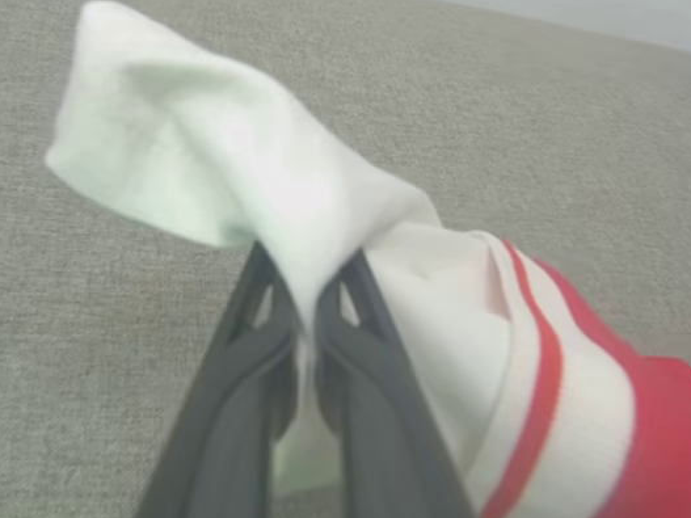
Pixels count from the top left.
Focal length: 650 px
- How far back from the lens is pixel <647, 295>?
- roughly 25.5 cm
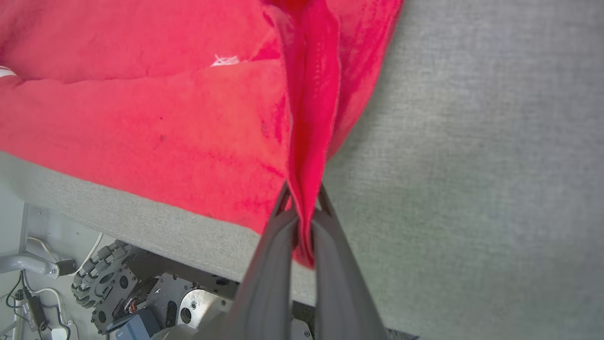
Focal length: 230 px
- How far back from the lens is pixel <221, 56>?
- roughly 14.2 cm
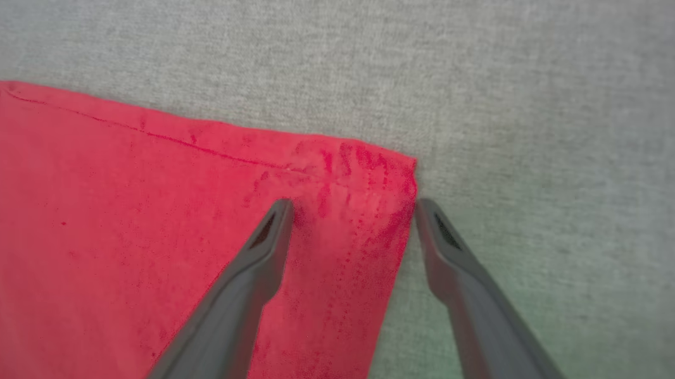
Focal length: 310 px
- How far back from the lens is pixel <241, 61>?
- roughly 12.7 cm
